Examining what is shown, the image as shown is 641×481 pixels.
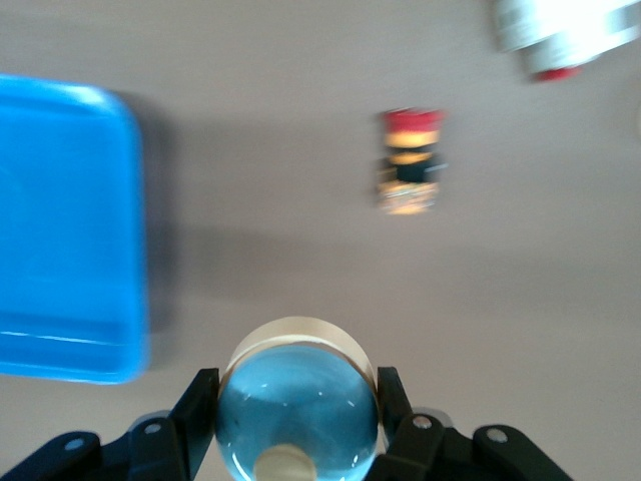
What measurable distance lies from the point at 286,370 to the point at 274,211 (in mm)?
221

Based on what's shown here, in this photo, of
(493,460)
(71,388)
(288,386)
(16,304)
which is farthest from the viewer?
(71,388)

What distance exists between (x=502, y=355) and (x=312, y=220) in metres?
0.23

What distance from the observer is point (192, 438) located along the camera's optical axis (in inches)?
4.79

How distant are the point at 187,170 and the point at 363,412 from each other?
260 mm

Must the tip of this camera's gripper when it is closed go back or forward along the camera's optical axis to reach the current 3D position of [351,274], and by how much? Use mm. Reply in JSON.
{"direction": "forward", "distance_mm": 188}

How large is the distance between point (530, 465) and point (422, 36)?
11.24 inches

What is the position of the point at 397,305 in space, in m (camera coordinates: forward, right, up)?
(0.362, 0.069, -0.059)

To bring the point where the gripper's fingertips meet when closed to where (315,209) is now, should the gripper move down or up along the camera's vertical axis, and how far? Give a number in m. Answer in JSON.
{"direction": "up", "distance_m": 0.087}

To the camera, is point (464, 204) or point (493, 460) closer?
point (493, 460)

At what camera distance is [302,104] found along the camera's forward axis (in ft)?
1.00

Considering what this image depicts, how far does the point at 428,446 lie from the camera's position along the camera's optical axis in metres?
0.10

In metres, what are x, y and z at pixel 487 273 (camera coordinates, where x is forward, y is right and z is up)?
(0.349, 0.149, -0.028)

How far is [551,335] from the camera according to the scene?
0.37 meters

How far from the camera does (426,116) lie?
28.2 centimetres

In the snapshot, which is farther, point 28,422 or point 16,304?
point 28,422

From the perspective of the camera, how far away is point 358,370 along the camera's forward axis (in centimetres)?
13.5

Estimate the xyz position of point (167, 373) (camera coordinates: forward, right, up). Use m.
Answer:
(0.392, -0.158, -0.133)

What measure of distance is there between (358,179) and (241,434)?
0.24m

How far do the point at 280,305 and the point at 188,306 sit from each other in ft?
0.29

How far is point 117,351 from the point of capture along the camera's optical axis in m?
0.37

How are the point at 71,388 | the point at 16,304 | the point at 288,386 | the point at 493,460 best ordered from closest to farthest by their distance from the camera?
1. the point at 493,460
2. the point at 288,386
3. the point at 16,304
4. the point at 71,388

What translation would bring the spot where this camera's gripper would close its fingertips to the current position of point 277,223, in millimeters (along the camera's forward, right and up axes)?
(174, -28, 75)

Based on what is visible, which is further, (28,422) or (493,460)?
(28,422)

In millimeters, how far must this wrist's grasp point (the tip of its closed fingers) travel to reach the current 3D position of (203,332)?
237

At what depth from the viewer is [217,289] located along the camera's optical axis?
0.36 m

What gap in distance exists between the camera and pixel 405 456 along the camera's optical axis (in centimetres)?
9.5
